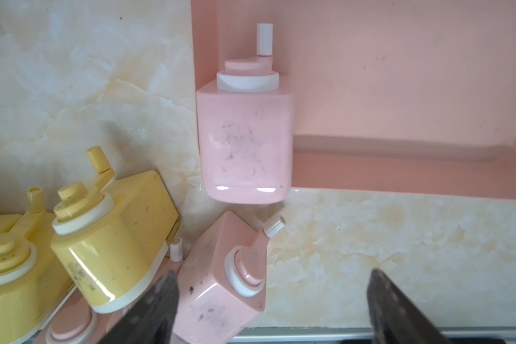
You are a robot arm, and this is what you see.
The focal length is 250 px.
With pixel columns counted from the left edge, is the pink tray @ (410, 170)'s column minus the centre column negative or positive?
Answer:
positive
A person stands in front of the camera, facing it. Which of their hands, right or left, is farther from the pink tray @ (410, 170)?
Answer:
right
